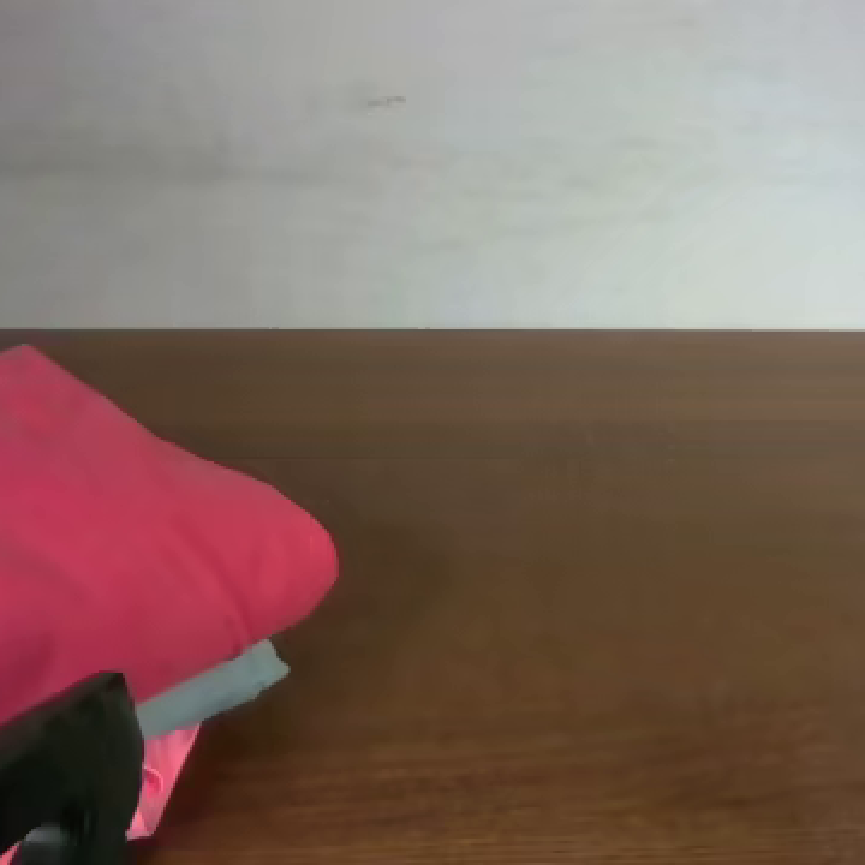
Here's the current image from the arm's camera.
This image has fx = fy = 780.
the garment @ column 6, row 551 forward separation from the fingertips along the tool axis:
10 cm.
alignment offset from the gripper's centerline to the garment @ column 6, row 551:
14 cm to the left and 5 cm down.
